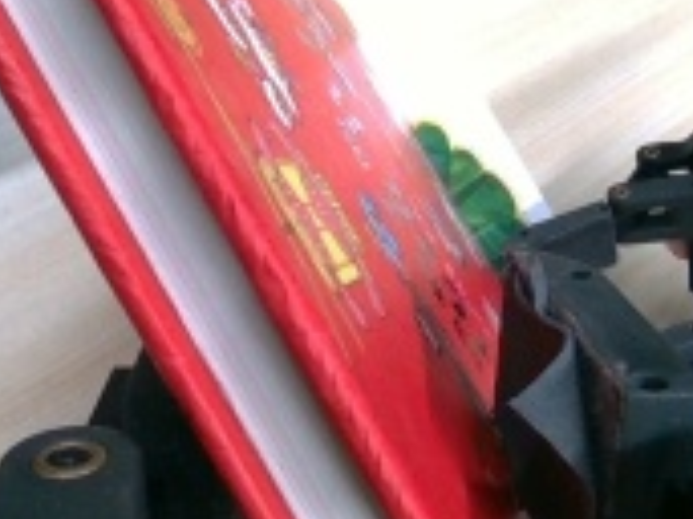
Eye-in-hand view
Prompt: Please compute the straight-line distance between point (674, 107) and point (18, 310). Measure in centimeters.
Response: 31.1 centimeters

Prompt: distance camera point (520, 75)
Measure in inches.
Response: 14.6 inches

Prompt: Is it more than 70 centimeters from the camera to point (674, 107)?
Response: nope

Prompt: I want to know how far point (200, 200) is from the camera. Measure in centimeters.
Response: 7.3 centimeters

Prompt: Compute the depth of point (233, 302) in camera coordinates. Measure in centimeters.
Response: 7.3 centimeters

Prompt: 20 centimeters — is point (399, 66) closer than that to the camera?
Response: nope

